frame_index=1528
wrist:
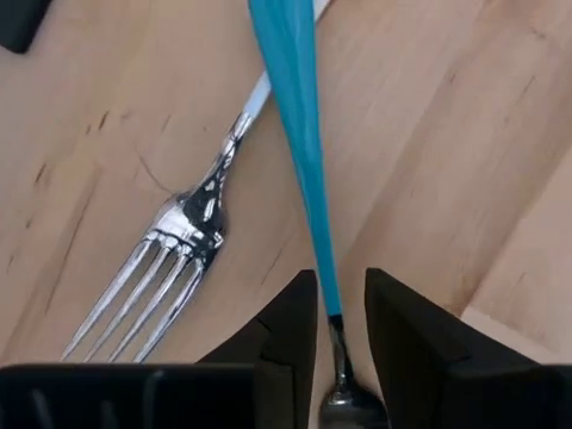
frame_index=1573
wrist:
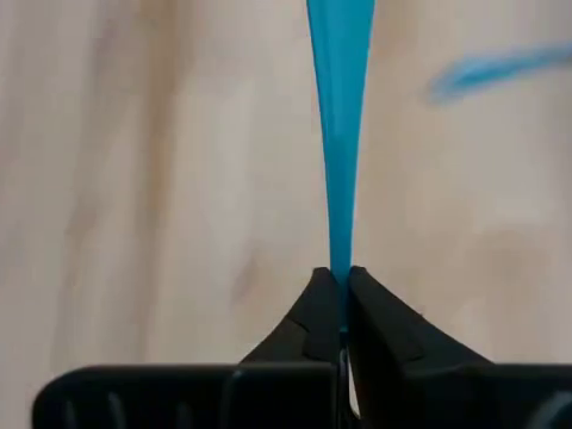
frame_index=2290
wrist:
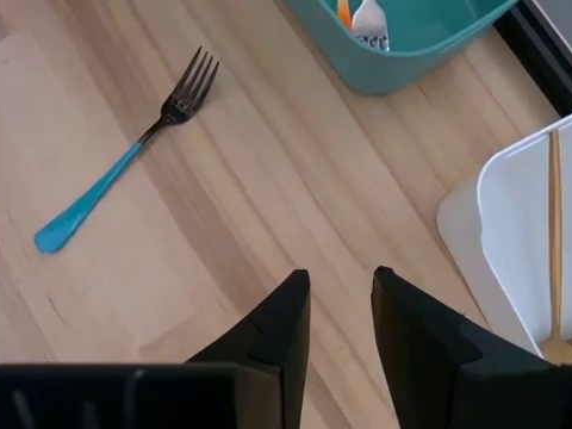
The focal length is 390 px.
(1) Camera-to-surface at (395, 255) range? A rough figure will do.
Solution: I'd say 26 cm.
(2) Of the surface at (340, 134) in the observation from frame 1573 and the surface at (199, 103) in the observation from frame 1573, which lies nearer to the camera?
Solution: The surface at (340, 134) in the observation from frame 1573, it seems.
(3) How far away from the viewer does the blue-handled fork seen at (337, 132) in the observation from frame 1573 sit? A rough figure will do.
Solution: Depth: 10 cm.
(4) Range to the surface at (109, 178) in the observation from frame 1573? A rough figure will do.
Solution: I'd say 21 cm.
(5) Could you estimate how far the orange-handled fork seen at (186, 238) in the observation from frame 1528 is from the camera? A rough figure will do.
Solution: Depth: 12 cm.
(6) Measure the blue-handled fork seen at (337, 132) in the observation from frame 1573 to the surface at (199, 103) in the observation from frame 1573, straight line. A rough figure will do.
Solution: roughly 15 cm
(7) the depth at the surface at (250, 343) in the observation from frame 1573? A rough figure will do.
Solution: Around 20 cm.
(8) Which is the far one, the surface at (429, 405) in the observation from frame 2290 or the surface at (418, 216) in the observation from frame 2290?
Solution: I think the surface at (418, 216) in the observation from frame 2290.
